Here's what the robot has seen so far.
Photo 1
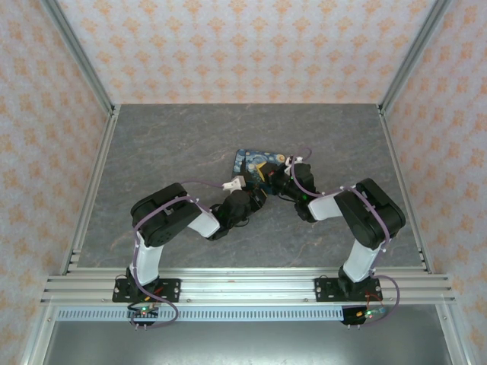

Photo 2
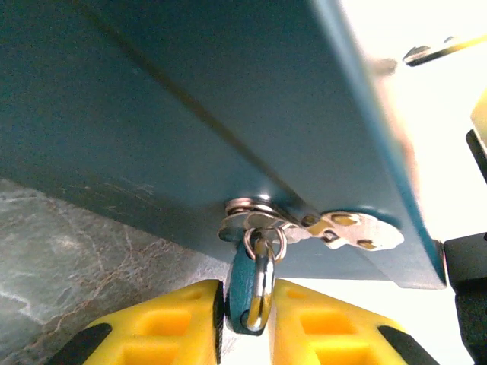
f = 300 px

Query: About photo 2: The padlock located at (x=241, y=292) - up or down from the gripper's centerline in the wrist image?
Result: up
